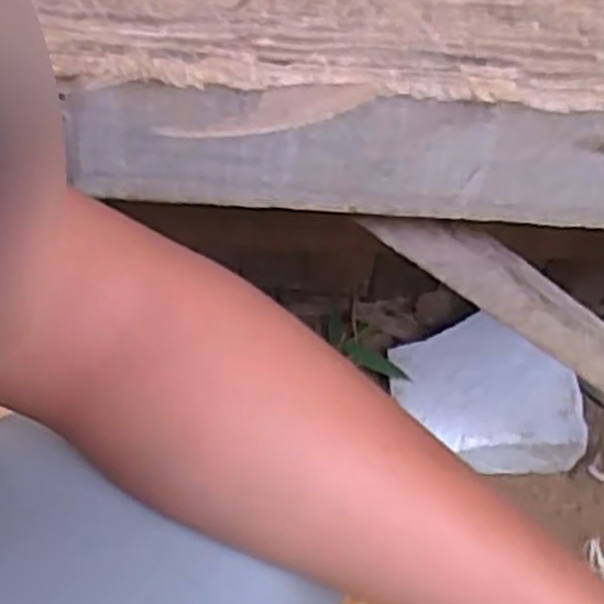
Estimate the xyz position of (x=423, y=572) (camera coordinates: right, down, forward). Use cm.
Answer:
(4.2, 9.5, 30.7)

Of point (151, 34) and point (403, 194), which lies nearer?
point (151, 34)

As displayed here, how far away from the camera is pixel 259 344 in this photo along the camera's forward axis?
320 millimetres

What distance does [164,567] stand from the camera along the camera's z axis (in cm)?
34.7

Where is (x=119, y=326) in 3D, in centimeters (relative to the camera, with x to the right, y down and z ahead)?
(-6.8, 0.9, 32.1)

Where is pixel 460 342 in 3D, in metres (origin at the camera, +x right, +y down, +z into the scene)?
(0.179, 0.046, 1.001)

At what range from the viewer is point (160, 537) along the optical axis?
348 millimetres

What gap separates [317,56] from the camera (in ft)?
1.25

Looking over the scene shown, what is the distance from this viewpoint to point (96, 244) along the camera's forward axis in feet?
1.09

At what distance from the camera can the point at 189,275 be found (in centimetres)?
33.8

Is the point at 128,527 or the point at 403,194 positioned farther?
the point at 403,194

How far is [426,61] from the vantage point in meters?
0.39

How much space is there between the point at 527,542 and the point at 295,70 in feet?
0.70

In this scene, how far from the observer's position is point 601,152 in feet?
1.33

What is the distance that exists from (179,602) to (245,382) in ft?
0.34

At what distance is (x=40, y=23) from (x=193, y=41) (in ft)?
0.23

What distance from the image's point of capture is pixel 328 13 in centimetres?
39.9

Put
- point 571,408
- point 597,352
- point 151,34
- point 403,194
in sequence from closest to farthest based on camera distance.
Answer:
point 151,34 < point 403,194 < point 597,352 < point 571,408

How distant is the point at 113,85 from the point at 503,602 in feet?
0.85

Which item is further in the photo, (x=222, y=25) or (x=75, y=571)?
(x=222, y=25)

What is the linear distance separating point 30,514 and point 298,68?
221mm

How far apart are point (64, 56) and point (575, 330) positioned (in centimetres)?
35.2

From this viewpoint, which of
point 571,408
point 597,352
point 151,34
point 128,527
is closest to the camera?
point 128,527
